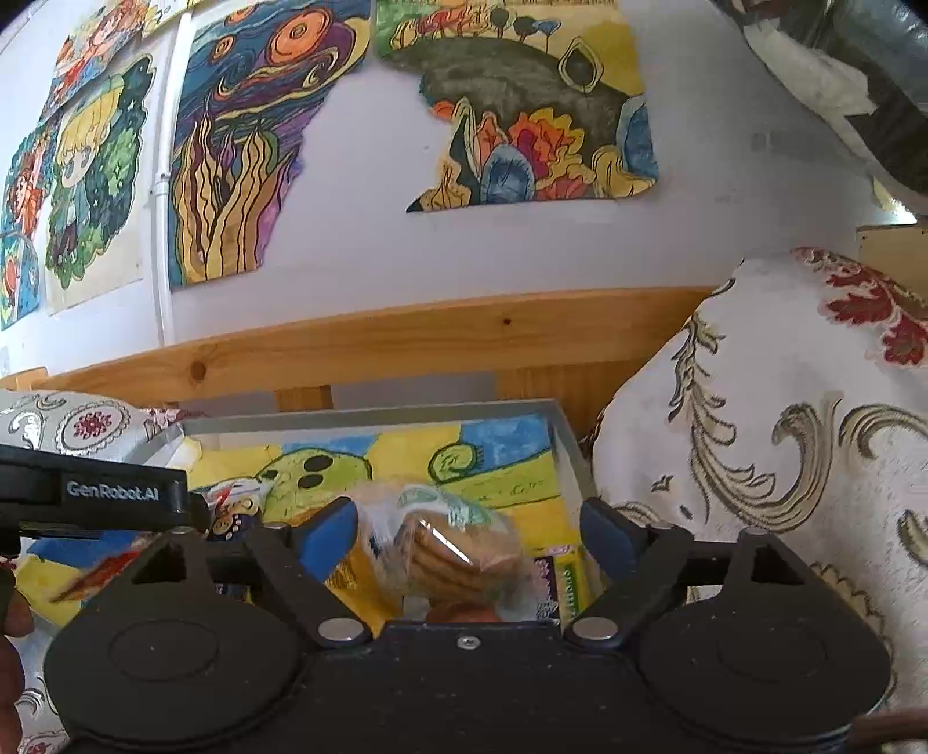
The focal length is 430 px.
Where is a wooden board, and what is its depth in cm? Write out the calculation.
Location: (497, 333)
Opposite edges: (372, 312), (379, 379)
Apparent size = sqrt((379 - 372)^2 + (379 - 312)^2) = 67 px
Actual size: about 5.3 cm
Depth = focal length * actual size / apparent size = 430 * 5.3 / 67 = 34.0 cm
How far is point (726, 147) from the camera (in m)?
0.327
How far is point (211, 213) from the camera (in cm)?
37.9
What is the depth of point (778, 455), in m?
0.151
